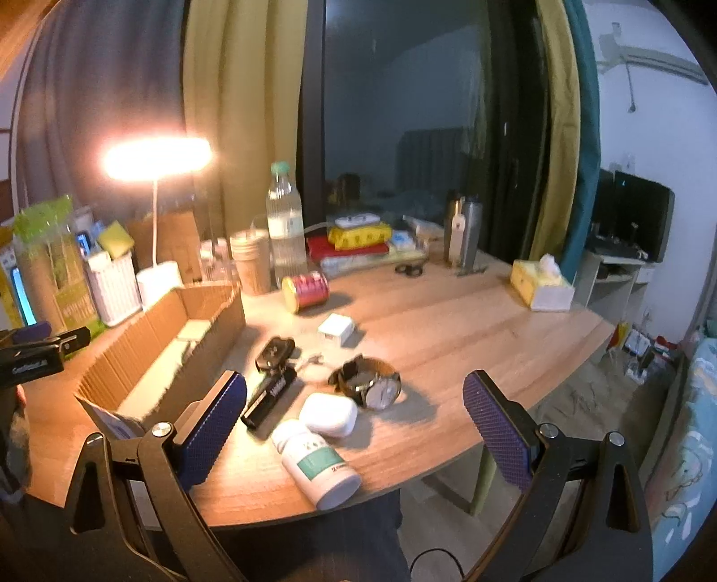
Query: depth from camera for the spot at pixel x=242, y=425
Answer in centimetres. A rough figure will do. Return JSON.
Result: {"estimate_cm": 24}
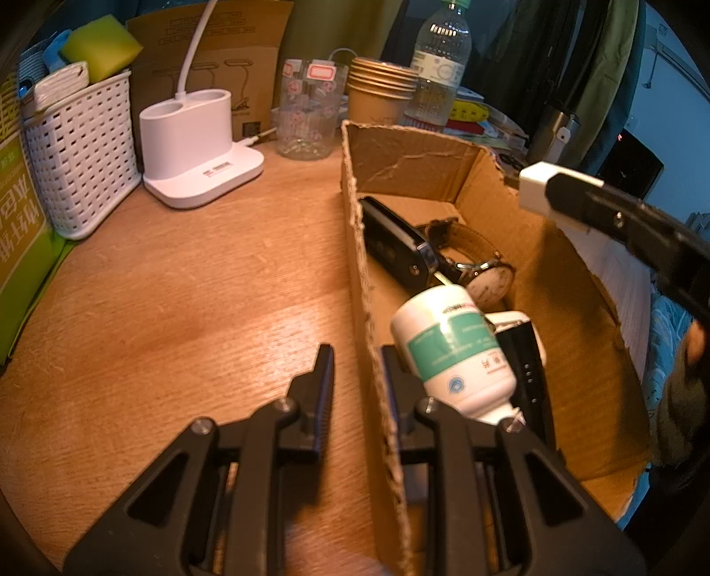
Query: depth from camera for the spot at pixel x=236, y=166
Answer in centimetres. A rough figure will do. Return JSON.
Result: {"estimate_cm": 21}
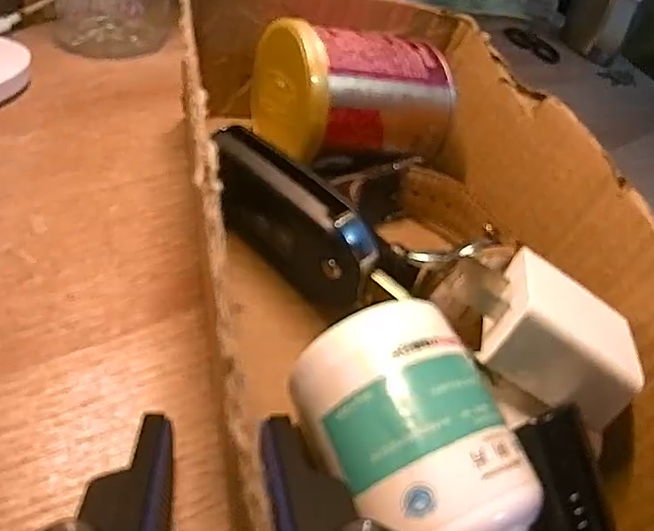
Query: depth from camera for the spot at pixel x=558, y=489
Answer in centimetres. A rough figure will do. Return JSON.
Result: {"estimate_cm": 11}
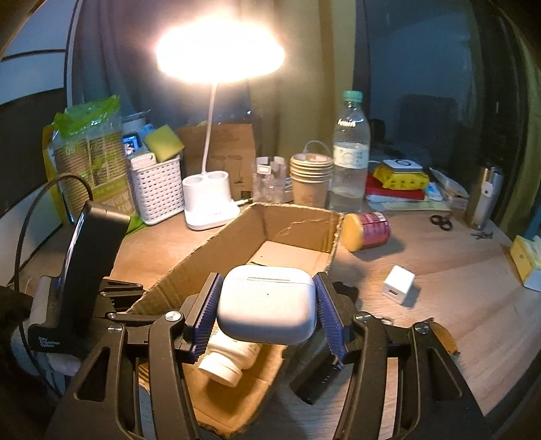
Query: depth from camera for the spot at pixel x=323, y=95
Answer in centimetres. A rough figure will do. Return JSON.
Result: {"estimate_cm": 41}
